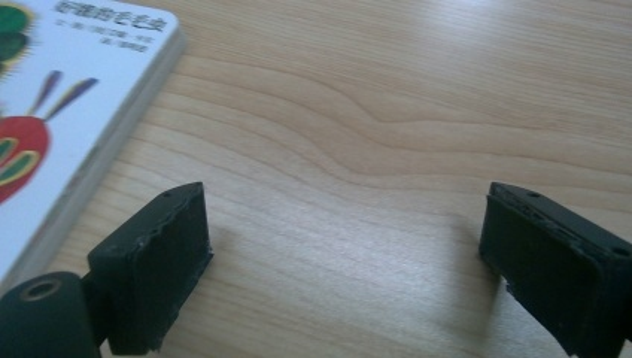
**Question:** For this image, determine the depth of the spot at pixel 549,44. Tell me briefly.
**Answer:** I'd estimate 14.3cm.

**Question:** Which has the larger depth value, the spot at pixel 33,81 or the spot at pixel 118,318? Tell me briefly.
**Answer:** The spot at pixel 33,81 is the farther one.

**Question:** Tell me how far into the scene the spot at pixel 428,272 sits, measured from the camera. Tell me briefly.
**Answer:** Depth: 9.8cm.

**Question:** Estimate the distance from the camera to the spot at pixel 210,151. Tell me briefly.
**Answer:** It's roughly 11.9cm from the lens.

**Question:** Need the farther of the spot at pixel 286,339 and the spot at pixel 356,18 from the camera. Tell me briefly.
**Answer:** The spot at pixel 356,18 lies farther out.

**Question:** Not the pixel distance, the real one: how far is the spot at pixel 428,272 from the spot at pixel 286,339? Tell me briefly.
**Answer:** It comes to 4.6cm.

